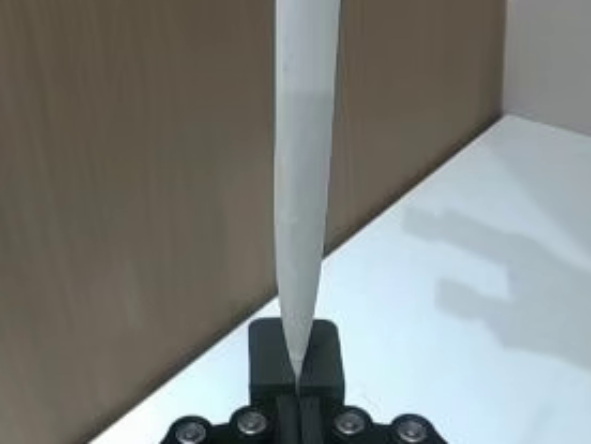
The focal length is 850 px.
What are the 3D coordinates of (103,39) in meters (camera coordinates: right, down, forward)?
(-0.090, -0.085, 0.387)

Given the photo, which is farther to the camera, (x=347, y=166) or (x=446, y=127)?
(x=446, y=127)

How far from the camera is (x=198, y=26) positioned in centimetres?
43.1

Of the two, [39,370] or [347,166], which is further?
[347,166]

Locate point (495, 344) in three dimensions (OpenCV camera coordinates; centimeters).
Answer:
(11.9, 7.2, 51.6)

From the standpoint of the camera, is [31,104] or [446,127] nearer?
[31,104]

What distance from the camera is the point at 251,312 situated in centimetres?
55.5

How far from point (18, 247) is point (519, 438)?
274mm

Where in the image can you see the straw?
(302, 157)

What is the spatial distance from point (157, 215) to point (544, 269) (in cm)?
27.0

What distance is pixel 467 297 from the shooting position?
0.552 meters

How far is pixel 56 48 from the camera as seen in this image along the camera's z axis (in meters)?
0.368

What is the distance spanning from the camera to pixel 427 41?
0.613 m

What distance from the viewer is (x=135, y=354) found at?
1.576 feet

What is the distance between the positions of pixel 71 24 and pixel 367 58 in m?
0.242

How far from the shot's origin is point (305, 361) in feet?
0.549

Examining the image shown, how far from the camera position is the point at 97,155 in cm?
40.9

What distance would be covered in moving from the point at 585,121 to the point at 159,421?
436 millimetres
